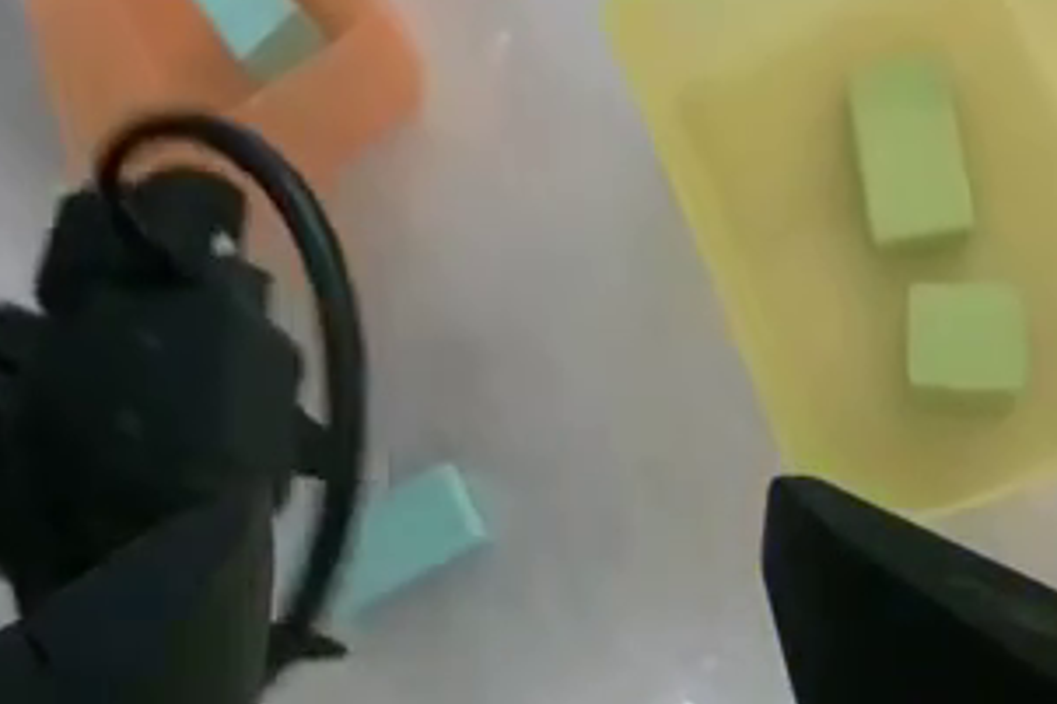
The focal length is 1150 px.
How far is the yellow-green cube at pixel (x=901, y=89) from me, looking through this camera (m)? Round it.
0.35 m
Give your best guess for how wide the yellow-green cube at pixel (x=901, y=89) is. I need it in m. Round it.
0.03 m
